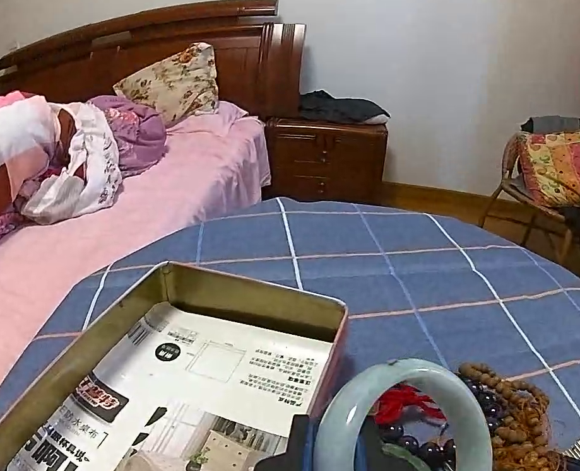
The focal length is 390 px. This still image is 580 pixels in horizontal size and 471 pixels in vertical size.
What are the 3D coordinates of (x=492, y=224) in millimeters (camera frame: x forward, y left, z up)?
(1839, -1040, 101)

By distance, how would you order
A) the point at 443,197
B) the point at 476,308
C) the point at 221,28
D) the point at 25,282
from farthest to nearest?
the point at 443,197 → the point at 221,28 → the point at 25,282 → the point at 476,308

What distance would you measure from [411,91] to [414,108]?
3.79 inches

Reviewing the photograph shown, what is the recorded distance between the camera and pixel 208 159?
1.212 m

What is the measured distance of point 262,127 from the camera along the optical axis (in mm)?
1651

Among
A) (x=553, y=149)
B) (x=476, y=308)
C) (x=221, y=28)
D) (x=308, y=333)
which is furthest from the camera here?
(x=221, y=28)

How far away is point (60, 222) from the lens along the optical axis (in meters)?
0.814

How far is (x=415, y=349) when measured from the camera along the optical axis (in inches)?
10.55

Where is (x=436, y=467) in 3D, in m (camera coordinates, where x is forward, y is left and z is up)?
(0.174, -0.080, -0.125)

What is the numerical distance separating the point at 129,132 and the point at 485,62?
1.723 meters

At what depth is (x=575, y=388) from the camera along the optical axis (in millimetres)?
224

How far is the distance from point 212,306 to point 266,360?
64mm

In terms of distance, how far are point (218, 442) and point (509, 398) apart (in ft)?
0.574

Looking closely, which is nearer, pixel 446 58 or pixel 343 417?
pixel 343 417

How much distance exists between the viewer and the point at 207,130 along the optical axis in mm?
1510

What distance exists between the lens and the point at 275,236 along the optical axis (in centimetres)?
39.9

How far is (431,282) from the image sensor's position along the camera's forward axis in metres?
0.341

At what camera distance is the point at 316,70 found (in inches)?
74.19

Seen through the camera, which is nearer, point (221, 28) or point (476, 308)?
point (476, 308)

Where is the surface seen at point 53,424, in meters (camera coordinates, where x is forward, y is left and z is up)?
(0.179, 0.144, -0.100)

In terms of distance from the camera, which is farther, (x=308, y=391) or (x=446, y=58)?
(x=446, y=58)

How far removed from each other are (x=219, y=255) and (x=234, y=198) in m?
0.844

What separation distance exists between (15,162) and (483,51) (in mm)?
2038
